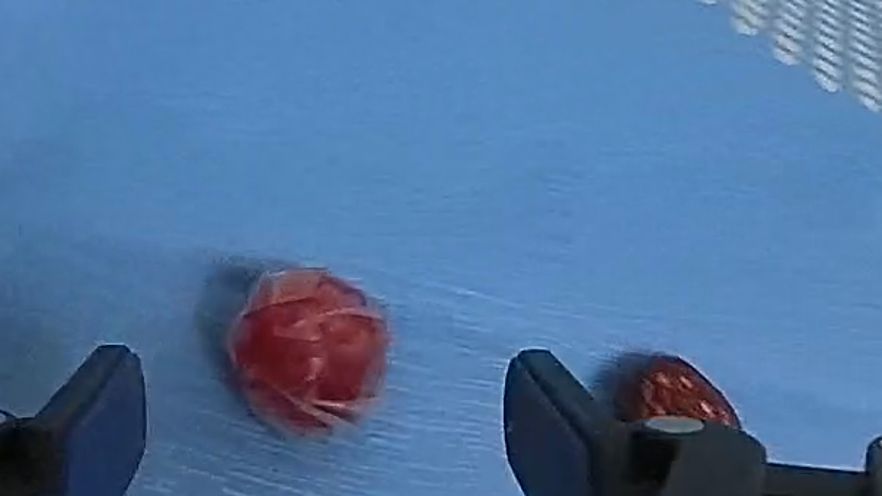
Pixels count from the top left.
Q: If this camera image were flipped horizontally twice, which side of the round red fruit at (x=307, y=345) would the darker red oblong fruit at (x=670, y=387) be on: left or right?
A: Right
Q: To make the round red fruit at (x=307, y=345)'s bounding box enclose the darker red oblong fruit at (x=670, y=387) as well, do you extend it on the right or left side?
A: Right
